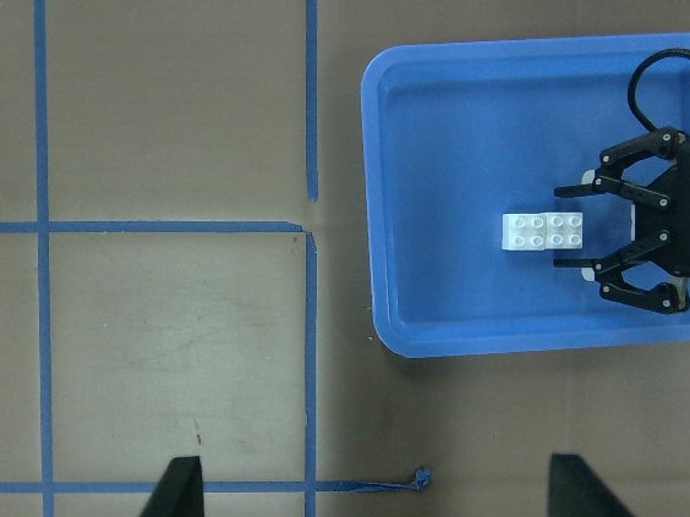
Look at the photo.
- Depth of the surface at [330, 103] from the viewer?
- I'd say 50.8 cm.
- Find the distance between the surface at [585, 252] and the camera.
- It's about 52.3 cm away.
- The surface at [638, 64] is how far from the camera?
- 50.4 cm.
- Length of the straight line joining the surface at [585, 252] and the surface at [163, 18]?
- Around 43.4 cm, point to point.
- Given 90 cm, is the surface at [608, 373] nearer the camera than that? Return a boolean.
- True
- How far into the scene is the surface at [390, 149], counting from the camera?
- It's about 51.0 cm away.
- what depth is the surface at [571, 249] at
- About 52.1 cm.
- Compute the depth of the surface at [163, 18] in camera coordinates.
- About 49.9 cm from the camera.
